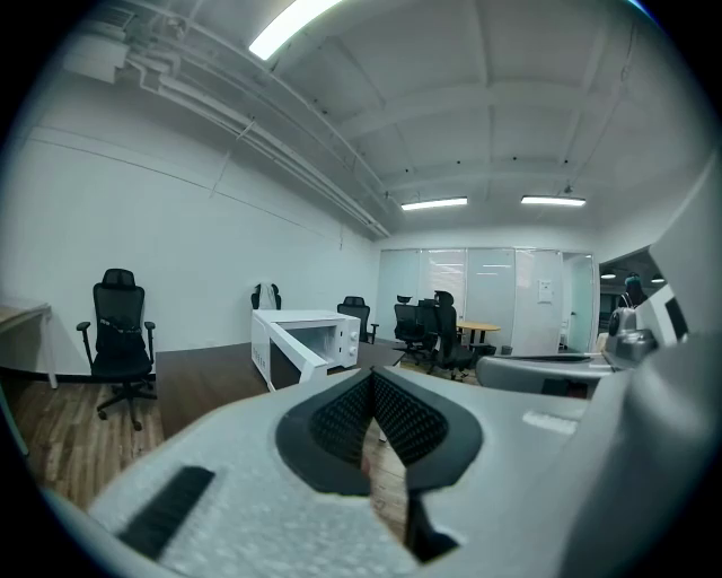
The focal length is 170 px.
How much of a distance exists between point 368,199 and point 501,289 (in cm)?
363.7

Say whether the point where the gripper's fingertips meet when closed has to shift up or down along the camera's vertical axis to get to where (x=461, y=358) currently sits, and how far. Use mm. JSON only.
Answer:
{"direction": "down", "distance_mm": 678}

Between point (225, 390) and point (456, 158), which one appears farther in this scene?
point (456, 158)

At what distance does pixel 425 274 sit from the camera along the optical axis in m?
3.876

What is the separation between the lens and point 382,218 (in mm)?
4461

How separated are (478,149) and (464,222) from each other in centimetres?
166.8

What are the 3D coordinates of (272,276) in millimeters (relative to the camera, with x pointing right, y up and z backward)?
(-1294, 161, -2233)

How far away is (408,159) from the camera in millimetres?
2747

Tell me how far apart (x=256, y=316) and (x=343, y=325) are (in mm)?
389

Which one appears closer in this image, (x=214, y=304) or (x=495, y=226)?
(x=214, y=304)

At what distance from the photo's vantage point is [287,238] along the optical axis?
2.405 meters

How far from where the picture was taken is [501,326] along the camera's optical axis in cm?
295.2

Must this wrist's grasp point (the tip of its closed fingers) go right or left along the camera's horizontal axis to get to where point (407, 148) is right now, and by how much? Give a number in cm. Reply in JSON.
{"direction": "right", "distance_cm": 77.0}

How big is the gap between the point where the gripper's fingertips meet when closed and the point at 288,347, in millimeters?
326

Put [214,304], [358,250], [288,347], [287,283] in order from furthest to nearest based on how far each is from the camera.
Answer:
[358,250], [287,283], [214,304], [288,347]

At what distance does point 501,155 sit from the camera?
205.9cm

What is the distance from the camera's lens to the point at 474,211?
338.4cm

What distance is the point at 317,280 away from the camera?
298.5 centimetres

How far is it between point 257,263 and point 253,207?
0.759 meters

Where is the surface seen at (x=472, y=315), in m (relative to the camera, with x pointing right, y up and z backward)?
(2.310, -0.603, -3.280)

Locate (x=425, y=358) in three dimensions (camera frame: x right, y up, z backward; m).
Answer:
(1.141, -1.318, -2.926)

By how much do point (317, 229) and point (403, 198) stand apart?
2.302 meters

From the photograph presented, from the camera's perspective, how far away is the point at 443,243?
3.717 meters

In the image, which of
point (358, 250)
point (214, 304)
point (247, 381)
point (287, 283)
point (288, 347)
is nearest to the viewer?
point (288, 347)

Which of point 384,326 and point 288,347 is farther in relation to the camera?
point 384,326

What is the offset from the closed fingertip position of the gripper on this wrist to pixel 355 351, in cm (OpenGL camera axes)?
(-4.9, -26.7, -70.8)

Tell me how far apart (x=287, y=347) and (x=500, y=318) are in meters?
4.027
